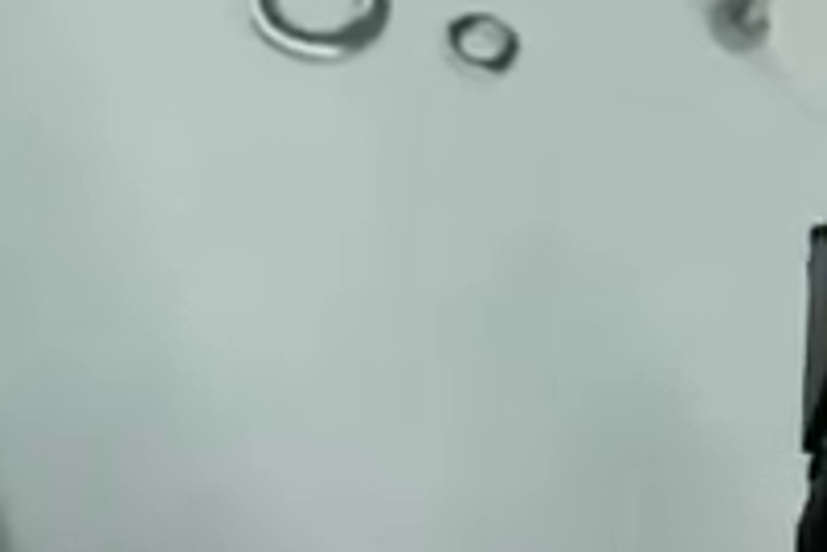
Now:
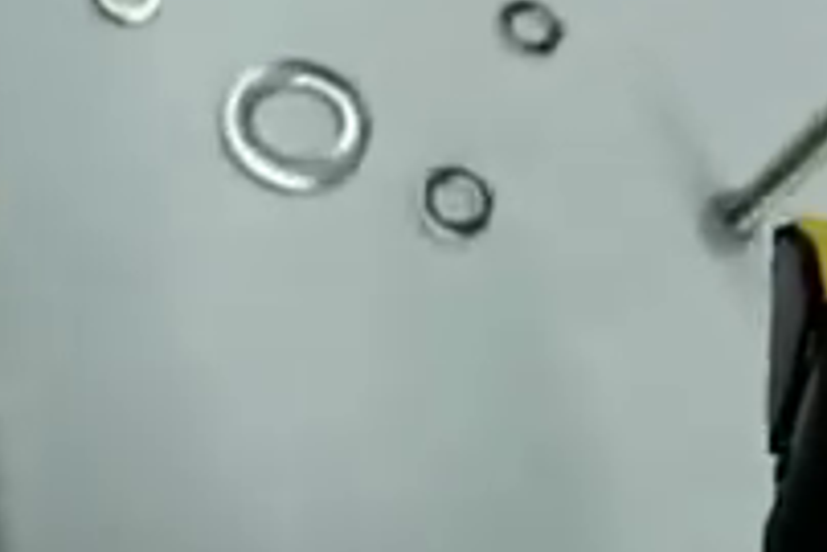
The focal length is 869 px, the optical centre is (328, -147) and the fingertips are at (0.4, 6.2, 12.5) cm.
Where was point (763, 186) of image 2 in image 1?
out of view
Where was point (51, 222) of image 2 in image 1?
[107, 122]
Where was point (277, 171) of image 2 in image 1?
[308, 44]
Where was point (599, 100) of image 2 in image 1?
out of view
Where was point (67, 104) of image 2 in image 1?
[105, 18]
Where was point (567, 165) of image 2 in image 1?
[572, 1]
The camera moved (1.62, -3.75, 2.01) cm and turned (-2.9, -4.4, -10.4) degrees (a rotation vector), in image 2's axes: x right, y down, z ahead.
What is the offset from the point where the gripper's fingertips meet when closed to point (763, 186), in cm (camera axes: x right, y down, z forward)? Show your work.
Match in image 1: out of view, so can't triangulate
Estimated depth ≈ 17.9 cm
Right of the camera ≈ 10.5 cm
Down from the camera ≈ 8.0 cm
From the fingertips = (right, down, depth) - fingertips = (10.5, 8.0, 17.9) - (0.4, 6.2, 12.5) = (10.1, 1.8, 5.4) cm
Is that point where the fingertips would close? no
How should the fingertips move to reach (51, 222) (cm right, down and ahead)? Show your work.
Match in image 1: (107, 122)
Lens distortion: too large to triangulate
Estimated depth ≈ 17.2 cm
Right of the camera ≈ -6.1 cm
Down from the camera ≈ 8.1 cm
From the fingertips = (right, down, depth) - fingertips = (-6.1, 8.1, 17.2) - (0.4, 6.2, 12.5) = (-6.5, 1.9, 4.7) cm
Is that point where the fingertips would close? no
